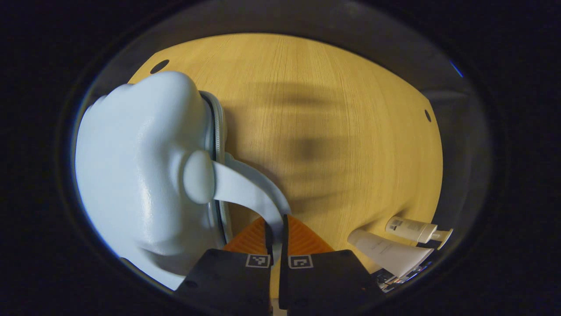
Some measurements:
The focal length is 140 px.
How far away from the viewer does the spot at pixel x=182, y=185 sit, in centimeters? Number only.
7.1
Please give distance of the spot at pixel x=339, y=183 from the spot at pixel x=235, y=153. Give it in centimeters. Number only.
15.2
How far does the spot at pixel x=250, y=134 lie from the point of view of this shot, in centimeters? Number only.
17.6
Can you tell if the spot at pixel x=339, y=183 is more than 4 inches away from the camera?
Yes.
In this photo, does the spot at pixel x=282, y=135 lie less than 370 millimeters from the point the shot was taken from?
Yes.
